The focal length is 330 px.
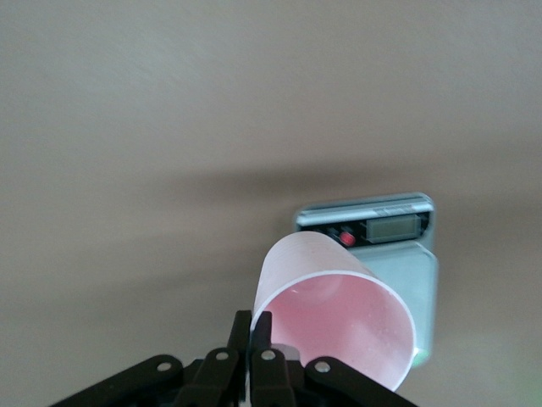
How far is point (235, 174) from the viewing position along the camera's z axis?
0.311m

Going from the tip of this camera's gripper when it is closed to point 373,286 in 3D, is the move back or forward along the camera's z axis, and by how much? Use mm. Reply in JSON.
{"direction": "forward", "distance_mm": 24}

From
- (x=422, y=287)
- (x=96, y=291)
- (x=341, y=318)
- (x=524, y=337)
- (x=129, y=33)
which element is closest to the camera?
(x=341, y=318)

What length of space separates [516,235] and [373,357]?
1.046ft

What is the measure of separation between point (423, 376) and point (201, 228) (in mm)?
347

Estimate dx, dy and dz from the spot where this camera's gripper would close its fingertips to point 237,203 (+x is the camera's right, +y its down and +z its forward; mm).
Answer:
(-25, -66, 155)

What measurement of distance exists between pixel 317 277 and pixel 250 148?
0.134m

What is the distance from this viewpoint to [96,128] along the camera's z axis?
281mm

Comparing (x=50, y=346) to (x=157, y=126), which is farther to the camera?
(x=50, y=346)

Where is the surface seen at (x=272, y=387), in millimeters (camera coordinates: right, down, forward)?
(0, 51, 93)

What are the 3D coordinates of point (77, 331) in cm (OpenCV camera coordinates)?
(-19.8, 12.5, 32.9)

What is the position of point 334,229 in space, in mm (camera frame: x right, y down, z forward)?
(60, 22, 326)

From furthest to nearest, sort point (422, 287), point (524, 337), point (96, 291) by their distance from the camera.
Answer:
point (524, 337) → point (422, 287) → point (96, 291)

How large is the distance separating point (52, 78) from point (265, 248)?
0.237 meters

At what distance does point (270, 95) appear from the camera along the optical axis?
0.297 meters

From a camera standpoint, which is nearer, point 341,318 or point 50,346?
point 341,318

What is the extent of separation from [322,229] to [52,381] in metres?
0.321

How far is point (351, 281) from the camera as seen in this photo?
22.5cm

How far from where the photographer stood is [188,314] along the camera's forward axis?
344 mm

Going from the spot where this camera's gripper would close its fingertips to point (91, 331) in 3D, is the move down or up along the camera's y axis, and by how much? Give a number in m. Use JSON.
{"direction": "down", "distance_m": 0.064}

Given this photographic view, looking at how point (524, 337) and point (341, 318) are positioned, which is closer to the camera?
point (341, 318)

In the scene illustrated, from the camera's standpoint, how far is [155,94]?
28.2 centimetres

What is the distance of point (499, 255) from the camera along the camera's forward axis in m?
0.389

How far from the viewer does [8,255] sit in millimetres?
298

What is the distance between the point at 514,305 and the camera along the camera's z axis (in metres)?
0.414

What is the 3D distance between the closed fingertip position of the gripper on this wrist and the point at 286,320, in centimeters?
6.3

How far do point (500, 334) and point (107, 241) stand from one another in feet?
1.595
